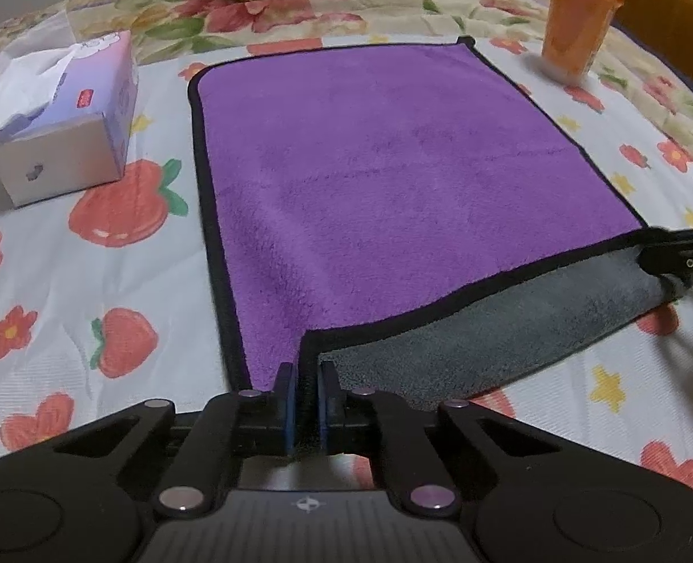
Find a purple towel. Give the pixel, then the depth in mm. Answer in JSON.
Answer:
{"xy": [392, 176], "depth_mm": 261}

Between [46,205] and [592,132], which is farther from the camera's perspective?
[592,132]

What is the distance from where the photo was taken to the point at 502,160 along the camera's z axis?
0.283 metres

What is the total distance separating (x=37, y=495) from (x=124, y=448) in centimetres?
2.2

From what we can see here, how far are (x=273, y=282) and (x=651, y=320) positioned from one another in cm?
22.8

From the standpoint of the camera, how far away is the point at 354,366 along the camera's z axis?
16.7 cm

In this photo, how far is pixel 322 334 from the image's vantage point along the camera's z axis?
0.562 ft

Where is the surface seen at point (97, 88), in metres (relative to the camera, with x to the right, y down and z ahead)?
(-0.161, -0.127, 0.222)

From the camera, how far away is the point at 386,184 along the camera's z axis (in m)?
0.256

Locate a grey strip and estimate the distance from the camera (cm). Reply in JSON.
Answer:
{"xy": [505, 329], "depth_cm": 19.0}

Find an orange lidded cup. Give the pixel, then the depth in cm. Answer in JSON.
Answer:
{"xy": [577, 28], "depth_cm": 33.6}

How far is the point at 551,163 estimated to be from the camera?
28.8 centimetres

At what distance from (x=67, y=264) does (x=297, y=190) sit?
0.145 meters

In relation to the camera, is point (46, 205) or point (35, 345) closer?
point (35, 345)

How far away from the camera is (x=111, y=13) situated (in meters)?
0.532

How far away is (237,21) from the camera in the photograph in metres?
0.471

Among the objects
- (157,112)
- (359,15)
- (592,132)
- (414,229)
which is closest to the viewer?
(414,229)

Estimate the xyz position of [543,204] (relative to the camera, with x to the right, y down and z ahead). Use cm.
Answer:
(13.2, -5.0, 25.9)

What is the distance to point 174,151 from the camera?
27.1 cm

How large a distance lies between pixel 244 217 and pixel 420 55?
273 mm

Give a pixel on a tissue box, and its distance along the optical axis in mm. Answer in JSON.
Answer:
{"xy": [60, 130], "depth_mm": 207}
